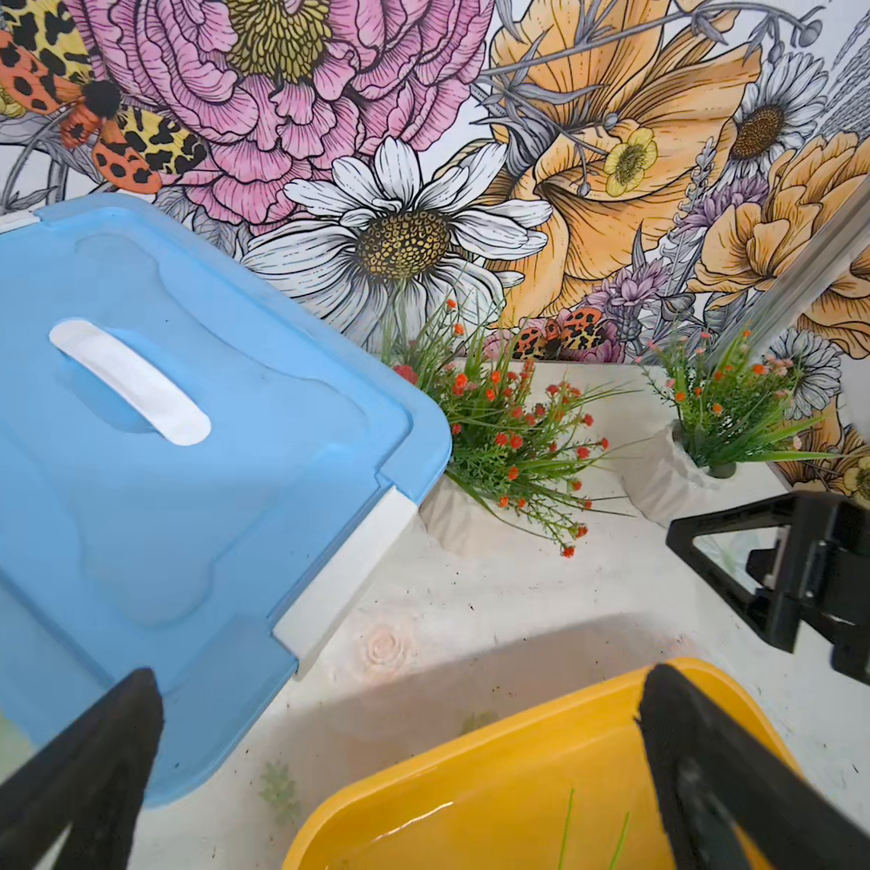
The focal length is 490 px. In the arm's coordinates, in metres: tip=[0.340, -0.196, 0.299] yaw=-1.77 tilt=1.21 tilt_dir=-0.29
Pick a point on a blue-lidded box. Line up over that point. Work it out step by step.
Blue-lidded box: pixel (120, 466)
Going straight down, the gripper lands at: (310, 817)
Gap right in the image ≈ -0.116 m
Gap up in the image ≈ 0.119 m
Image right, in the arm's axes = (cos(yaw), sin(yaw)) = (cos(-1.77), sin(-1.77)) = (-0.198, -0.980)
Image up, in the arm's axes = (-sin(yaw), cos(yaw)) = (0.980, -0.198)
Move = gap right × image right + gap up × image up = -0.116 × (-0.198, -0.980) + 0.119 × (0.980, -0.198) = (0.140, 0.090) m
Target = tip + move = (0.340, -0.196) + (0.140, 0.090) = (0.480, -0.106) m
Length of the move = √(0.140² + 0.090²) = 0.166 m
Already lined up (within 0.02 m)? 0.166 ≥ 0.02, so no
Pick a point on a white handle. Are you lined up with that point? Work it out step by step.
White handle: pixel (111, 360)
Going straight down, the gripper lands at: (310, 817)
Gap right in the image ≈ -0.143 m
Gap up in the image ≈ 0.180 m
Image right, in the arm's axes = (cos(yaw), sin(yaw)) = (cos(-1.77), sin(-1.77)) = (-0.198, -0.980)
Image up, in the arm's axes = (-sin(yaw), cos(yaw)) = (0.980, -0.198)
Move = gap right × image right + gap up × image up = -0.143 × (-0.198, -0.980) + 0.180 × (0.980, -0.198) = (0.205, 0.104) m
Target = tip + move = (0.340, -0.196) + (0.205, 0.104) = (0.545, -0.092) m
Length of the move = √(0.205² + 0.104²) = 0.230 m
Lined up (within 0.02 m)? 0.230 ≥ 0.02, so no
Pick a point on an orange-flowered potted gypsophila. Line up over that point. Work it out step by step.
Orange-flowered potted gypsophila: pixel (526, 445)
Going straight down, the gripper lands at: (310, 817)
Gap right in the image ≈ 0.130 m
Gap up in the image ≈ 0.206 m
Image right, in the arm's axes = (cos(yaw), sin(yaw)) = (cos(-1.77), sin(-1.77)) = (-0.198, -0.980)
Image up, in the arm's axes = (-sin(yaw), cos(yaw)) = (0.980, -0.198)
Move = gap right × image right + gap up × image up = 0.130 × (-0.198, -0.980) + 0.206 × (0.980, -0.198) = (0.176, -0.168) m
Target = tip + move = (0.340, -0.196) + (0.176, -0.168) = (0.516, -0.364) m
Length of the move = √(0.176² + (-0.168)²) = 0.243 m
Already lined up (within 0.02 m)? 0.243 ≥ 0.02, so no
